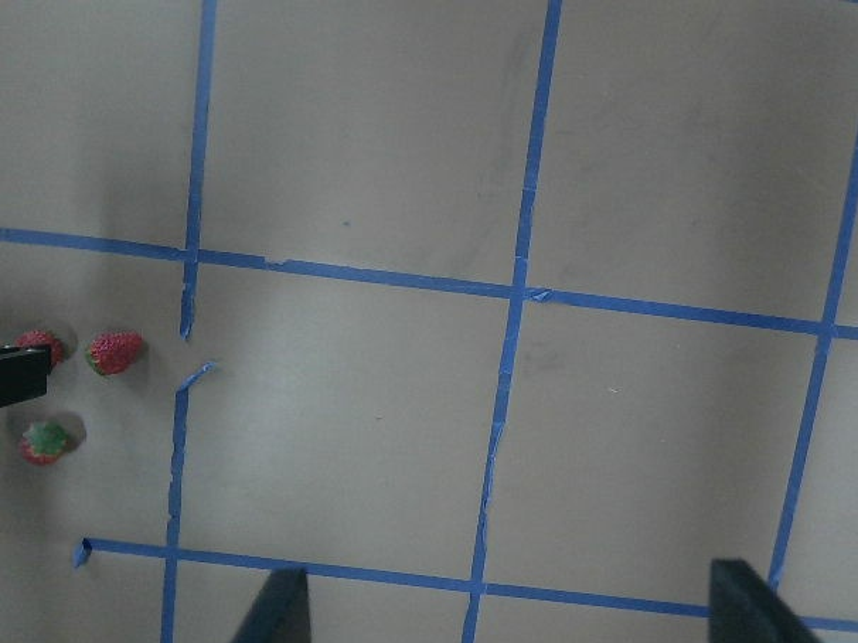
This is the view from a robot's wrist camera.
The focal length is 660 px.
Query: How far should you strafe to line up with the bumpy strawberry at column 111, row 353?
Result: Left: 262 millimeters
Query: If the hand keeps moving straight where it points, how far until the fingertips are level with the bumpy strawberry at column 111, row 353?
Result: Approximately 311 millimeters
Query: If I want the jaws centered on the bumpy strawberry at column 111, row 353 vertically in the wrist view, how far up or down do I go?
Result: Up: 17 millimeters
